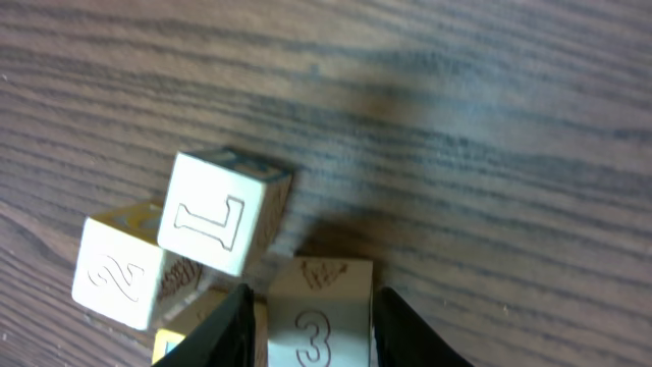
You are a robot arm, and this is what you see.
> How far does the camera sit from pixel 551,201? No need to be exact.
11 centimeters
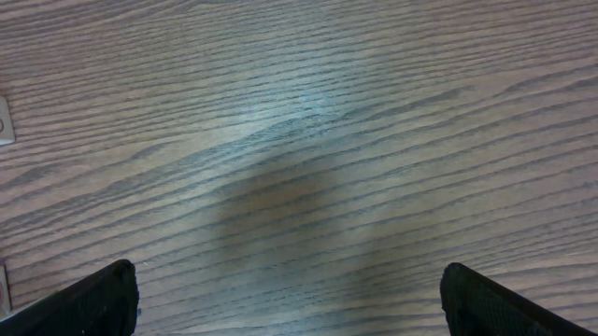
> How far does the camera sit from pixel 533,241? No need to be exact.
19 centimeters
